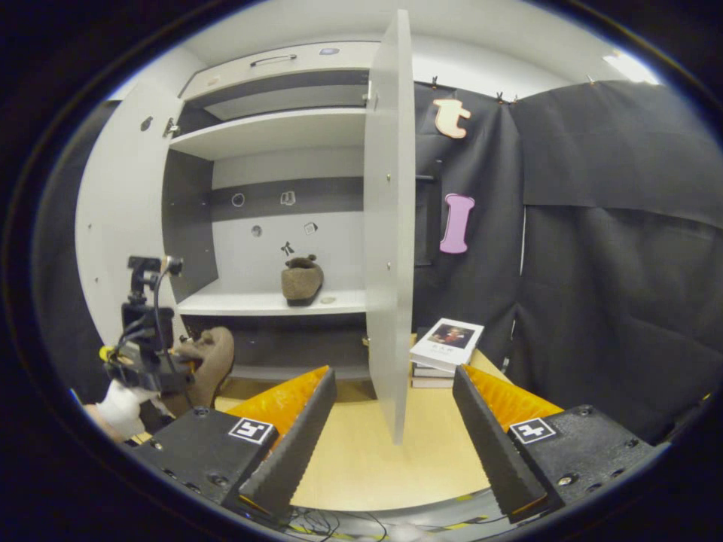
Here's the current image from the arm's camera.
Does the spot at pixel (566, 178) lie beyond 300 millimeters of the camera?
Yes
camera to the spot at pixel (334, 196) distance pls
Roughly 703 millimeters
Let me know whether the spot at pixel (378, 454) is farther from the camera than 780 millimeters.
No
